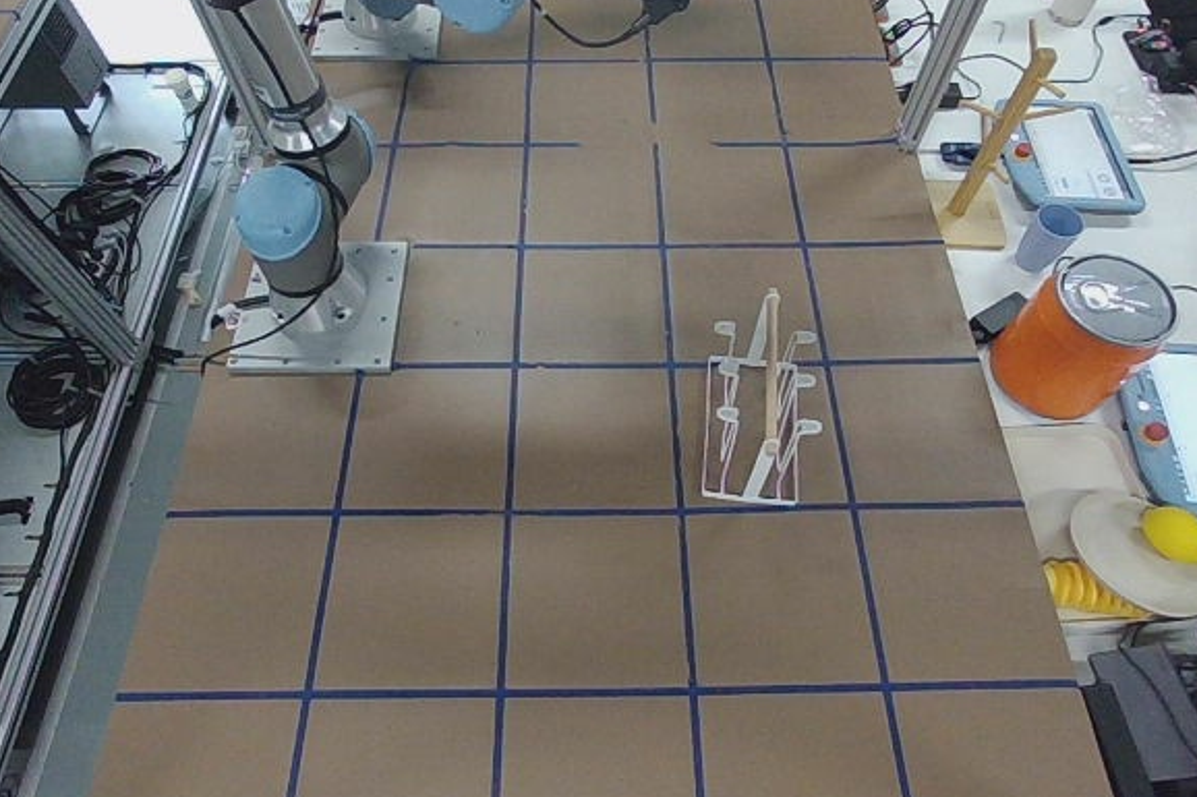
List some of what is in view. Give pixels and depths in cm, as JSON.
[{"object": "white wire cup rack", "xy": [748, 398], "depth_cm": 114.5}, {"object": "orange bucket with lid", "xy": [1100, 319], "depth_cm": 105.7}, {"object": "black power adapter", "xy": [984, 326], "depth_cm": 125.5}, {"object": "yellow lemon", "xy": [1177, 533], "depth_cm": 103.8}, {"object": "blue-grey cup on desk", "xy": [1055, 228], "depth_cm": 130.8}, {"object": "wooden mug tree stand", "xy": [974, 216], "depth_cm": 140.7}]
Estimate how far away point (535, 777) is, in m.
0.897
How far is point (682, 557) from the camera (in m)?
1.025
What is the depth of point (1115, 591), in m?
1.021
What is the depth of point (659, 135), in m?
1.431
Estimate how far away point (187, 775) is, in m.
0.900
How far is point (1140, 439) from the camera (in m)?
1.151
